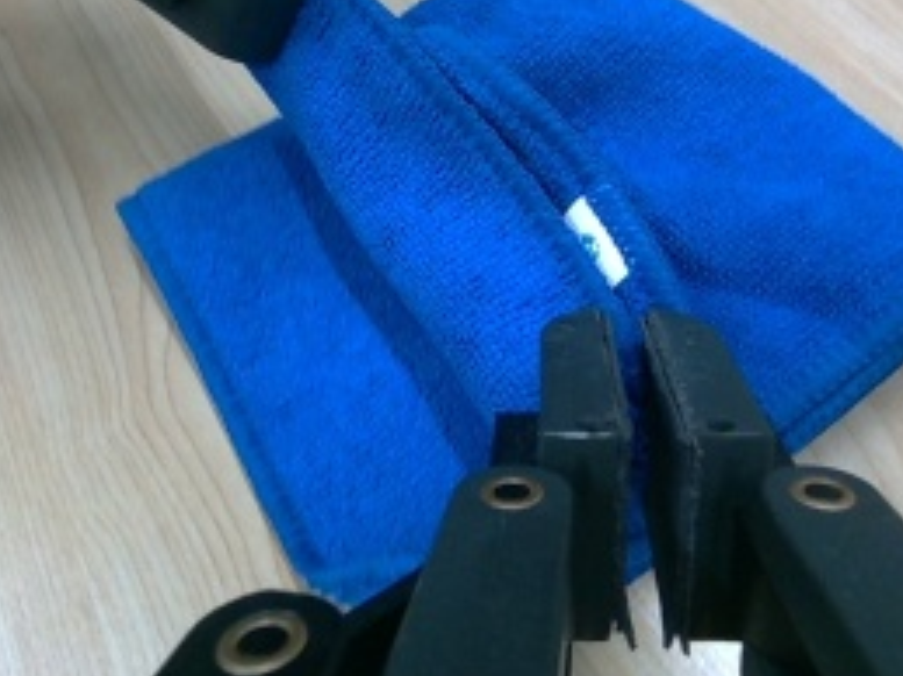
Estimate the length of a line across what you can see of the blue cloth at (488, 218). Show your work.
Physical span ≈ 14.6 cm
Edges: (197, 360), (796, 69)
Apparent span = √((796 − 197)² + (360 − 69)²) = 666 px
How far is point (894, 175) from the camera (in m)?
0.152
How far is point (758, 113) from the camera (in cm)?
16.4
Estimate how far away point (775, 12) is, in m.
0.229
